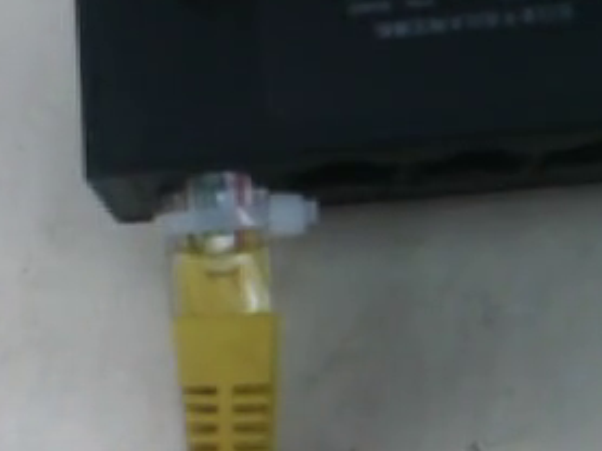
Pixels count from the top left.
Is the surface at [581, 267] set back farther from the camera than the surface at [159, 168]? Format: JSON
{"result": true}

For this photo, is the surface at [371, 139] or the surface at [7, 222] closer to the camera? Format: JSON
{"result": "surface at [371, 139]"}

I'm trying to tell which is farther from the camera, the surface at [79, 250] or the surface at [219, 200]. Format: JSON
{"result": "surface at [79, 250]"}

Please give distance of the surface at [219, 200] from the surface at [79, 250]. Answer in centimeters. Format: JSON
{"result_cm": 4.1}

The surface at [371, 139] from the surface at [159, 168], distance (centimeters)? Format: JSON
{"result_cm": 2.1}

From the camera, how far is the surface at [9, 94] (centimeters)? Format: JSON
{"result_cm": 14.0}

